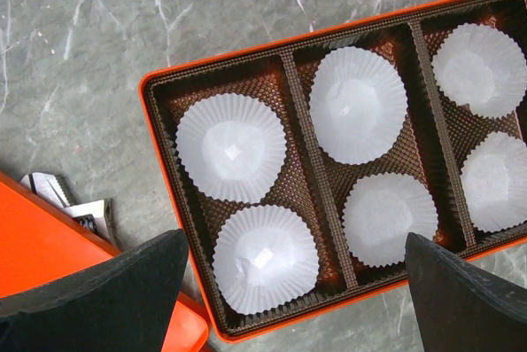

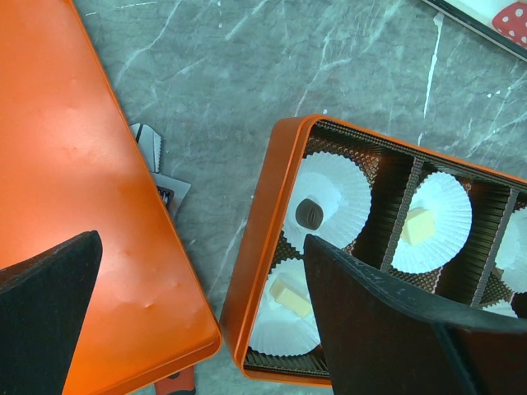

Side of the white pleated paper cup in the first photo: right.
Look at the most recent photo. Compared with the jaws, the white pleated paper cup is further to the right in the image.
